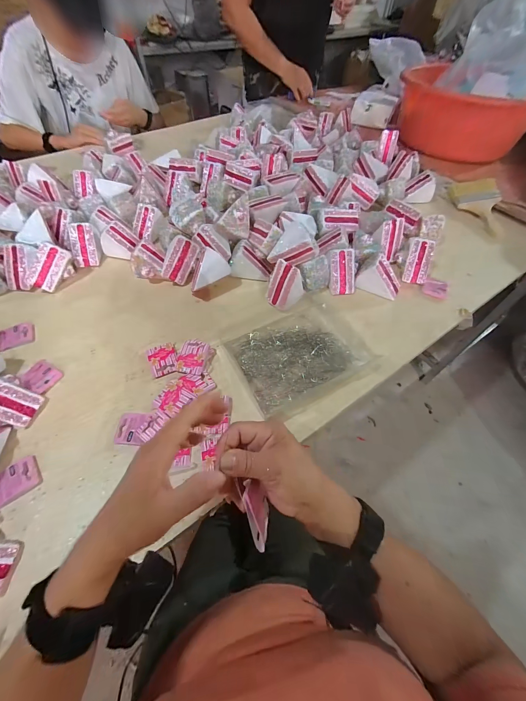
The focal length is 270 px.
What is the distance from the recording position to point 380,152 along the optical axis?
85.0 centimetres

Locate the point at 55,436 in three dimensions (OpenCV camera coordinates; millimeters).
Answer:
(-291, 121, 384)

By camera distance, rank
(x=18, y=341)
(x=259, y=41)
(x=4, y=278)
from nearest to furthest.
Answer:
1. (x=18, y=341)
2. (x=4, y=278)
3. (x=259, y=41)

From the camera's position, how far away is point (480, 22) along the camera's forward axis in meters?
0.641

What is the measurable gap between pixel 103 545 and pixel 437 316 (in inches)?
25.19

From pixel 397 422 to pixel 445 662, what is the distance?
41.79 inches

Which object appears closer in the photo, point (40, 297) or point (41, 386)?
point (41, 386)

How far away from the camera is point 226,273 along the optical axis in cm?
54.2

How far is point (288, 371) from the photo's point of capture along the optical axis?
1.515 feet

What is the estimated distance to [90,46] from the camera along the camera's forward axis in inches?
32.25

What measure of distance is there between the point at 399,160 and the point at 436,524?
3.910 feet

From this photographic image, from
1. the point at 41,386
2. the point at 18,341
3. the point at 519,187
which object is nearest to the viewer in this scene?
the point at 41,386

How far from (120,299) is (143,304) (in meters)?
0.045

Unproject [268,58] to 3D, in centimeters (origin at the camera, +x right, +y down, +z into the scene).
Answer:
(2.2, -115.8, 108.6)

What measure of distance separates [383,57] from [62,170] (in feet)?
4.190

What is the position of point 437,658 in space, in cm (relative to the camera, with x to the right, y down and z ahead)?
(14.6, 25.8, 23.0)

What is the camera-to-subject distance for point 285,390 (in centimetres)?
44.5

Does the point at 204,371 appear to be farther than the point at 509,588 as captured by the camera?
No

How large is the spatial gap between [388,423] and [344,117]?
1.174 m

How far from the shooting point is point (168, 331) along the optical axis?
506 mm

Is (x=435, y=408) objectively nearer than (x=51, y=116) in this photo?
No

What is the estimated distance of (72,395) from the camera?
1.379 ft

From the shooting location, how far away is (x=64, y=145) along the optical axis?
0.921 metres
